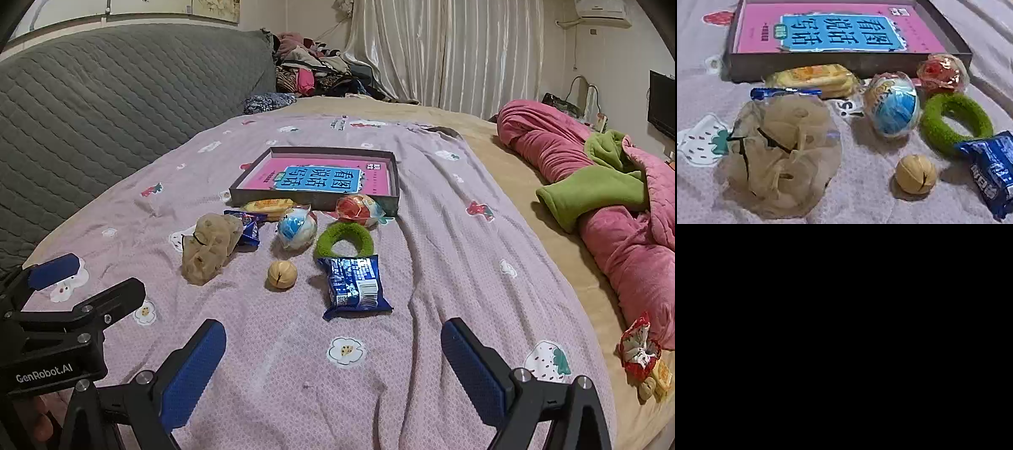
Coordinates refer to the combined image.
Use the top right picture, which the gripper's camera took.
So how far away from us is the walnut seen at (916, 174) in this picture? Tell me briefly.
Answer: The distance between the lens and the walnut seen at (916, 174) is 261 mm.
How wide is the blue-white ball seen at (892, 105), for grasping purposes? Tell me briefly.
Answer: In reality, the blue-white ball seen at (892, 105) is 49 mm wide.
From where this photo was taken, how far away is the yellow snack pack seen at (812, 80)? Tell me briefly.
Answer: The distance between the lens and the yellow snack pack seen at (812, 80) is 376 mm.
